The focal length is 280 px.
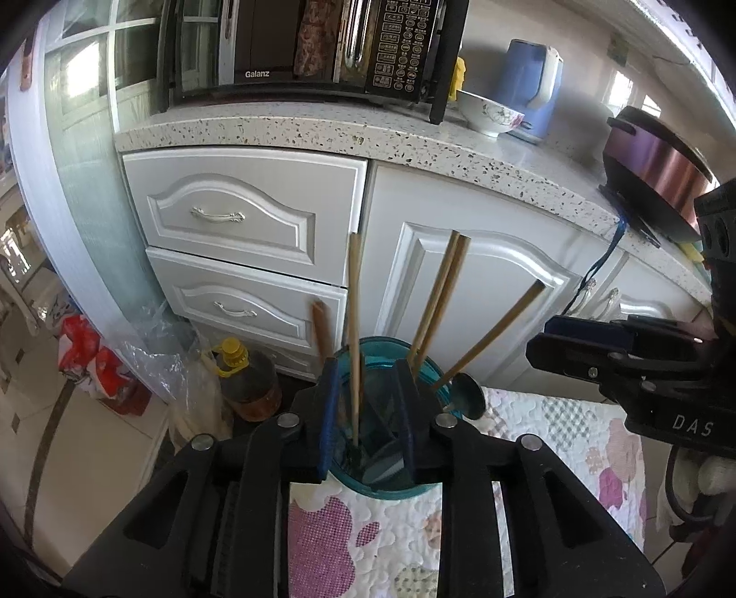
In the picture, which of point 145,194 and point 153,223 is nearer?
point 145,194

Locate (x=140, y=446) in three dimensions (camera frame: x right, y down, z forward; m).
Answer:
(-0.707, 0.464, 0.598)

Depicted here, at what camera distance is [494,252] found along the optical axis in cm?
38.9

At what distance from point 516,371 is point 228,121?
746 mm

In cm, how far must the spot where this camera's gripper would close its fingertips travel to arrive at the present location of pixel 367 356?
9.6

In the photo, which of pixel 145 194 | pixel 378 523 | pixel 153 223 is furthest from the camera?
pixel 153 223

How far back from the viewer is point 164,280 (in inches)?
20.93

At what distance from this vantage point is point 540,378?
23.96 inches

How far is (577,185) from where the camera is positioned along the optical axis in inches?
12.30

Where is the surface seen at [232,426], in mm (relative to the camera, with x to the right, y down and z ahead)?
(-378, 359, 693)

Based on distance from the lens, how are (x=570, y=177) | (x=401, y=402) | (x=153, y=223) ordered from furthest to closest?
(x=153, y=223), (x=570, y=177), (x=401, y=402)

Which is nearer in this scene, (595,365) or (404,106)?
(595,365)

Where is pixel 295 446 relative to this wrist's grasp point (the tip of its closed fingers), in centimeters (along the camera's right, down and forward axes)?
(-1.9, 0.7, -5.9)

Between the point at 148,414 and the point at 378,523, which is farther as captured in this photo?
the point at 148,414

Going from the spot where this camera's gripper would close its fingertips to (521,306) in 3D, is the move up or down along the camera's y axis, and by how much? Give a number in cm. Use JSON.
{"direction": "up", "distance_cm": 3.1}

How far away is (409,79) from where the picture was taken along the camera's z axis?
0.999 feet

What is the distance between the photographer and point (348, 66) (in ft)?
0.965

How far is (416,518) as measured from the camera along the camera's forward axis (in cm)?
23.8

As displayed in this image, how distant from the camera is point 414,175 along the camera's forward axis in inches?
12.96

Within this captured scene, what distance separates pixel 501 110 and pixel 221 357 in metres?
0.686

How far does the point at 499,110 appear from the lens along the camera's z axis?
1.070ft

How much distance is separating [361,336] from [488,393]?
0.303m

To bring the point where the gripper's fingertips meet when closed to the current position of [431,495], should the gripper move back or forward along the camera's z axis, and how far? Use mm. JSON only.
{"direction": "forward", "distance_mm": 128}

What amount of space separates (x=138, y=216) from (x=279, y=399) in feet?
1.894

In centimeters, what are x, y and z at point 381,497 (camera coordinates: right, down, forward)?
(1.2, 13.8, 16.5)

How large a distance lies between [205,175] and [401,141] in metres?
0.287

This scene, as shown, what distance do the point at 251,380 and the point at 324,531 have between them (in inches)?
16.97
